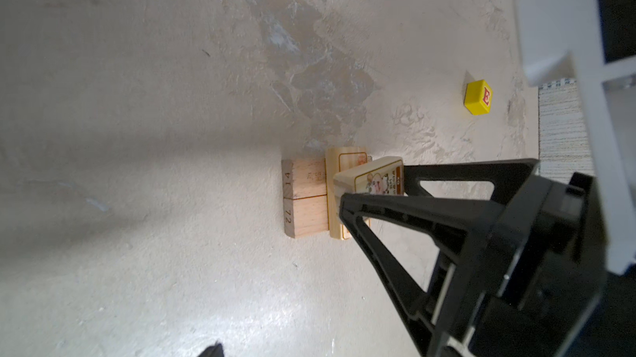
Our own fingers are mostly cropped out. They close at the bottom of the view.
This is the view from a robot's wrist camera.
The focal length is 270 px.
lateral and vertical end effector move to the yellow cube at column 479, row 92: right 183 mm / up 36 mm
tool tip to the yellow cube at column 479, row 92 along axis: 270 mm
